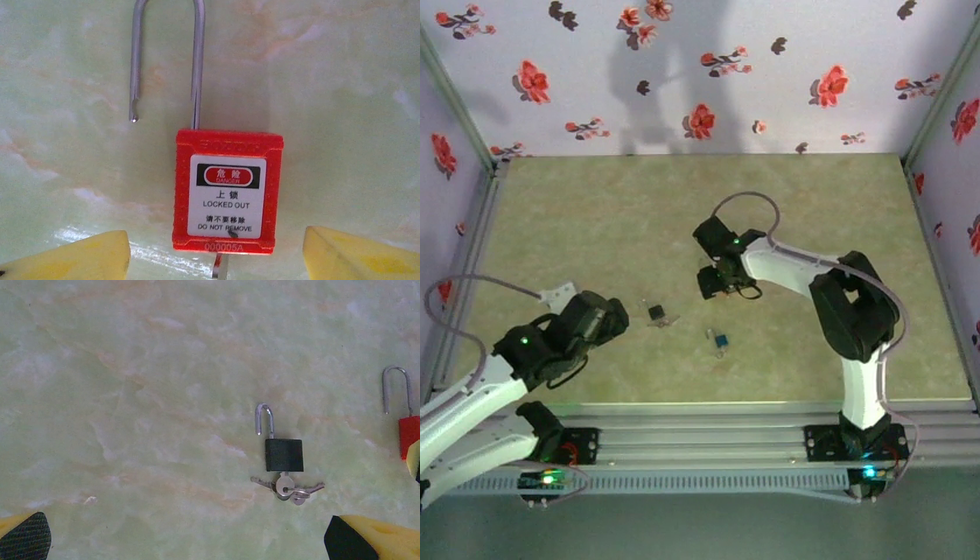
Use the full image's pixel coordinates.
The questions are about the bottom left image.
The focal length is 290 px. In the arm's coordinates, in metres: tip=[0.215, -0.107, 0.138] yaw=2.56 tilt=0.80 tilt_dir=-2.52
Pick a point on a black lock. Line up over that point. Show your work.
Black lock: at (284, 455)
Where the gripper would land: (129, 496)
Error right in the picture ≈ 0.126 m
Error up in the picture ≈ 0.034 m
Picture right, in the arm's axes = (cos(yaw), sin(yaw)) = (cos(2.56), sin(2.56)) = (-0.836, 0.549)
Picture up, in the arm's axes = (-sin(yaw), cos(yaw)) = (-0.549, -0.836)
Move = error right * picture right + error up * picture up = 0.126 * (-0.836, 0.549) + 0.034 * (-0.549, -0.836) = (-0.124, 0.041) m
New position = tip + move = (0.215, -0.107) + (-0.124, 0.041) = (0.091, -0.066) m
Distance to move = sqrt((-0.124)^2 + 0.041^2) = 0.131 m
Lined up before the move (within 0.02 m)? 0.131 >= 0.02, so no
